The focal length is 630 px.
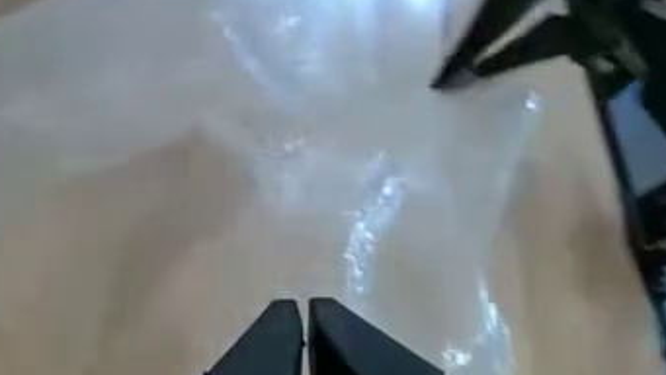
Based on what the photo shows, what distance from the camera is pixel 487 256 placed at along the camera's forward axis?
36.9cm

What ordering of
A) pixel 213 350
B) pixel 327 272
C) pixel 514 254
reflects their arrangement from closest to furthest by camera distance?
pixel 213 350, pixel 327 272, pixel 514 254

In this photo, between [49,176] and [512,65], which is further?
[512,65]

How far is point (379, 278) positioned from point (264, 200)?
70mm

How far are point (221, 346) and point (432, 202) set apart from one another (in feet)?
0.54

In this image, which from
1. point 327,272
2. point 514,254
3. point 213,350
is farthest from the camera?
point 514,254

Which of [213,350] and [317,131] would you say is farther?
[317,131]

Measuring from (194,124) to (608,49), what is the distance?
7.74 inches

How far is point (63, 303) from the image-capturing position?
234mm

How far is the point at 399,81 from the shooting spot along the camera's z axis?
432mm

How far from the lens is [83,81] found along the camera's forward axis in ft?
1.00

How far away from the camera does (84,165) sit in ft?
0.91

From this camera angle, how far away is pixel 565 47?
0.32 m

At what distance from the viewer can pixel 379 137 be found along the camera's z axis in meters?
0.39

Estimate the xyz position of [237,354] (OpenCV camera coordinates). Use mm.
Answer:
(-13, 22, 81)

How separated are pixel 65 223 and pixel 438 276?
0.627 feet

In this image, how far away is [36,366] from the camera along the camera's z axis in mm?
216

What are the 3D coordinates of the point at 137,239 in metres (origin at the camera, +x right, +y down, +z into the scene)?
(-0.086, 0.023, 0.268)

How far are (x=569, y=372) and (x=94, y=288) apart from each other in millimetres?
246

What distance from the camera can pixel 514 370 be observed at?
1.078ft

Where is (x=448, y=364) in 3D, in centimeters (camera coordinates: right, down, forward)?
(5.4, 8.5, 31.0)

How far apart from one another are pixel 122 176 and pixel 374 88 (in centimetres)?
18.8

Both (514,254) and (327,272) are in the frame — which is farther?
(514,254)
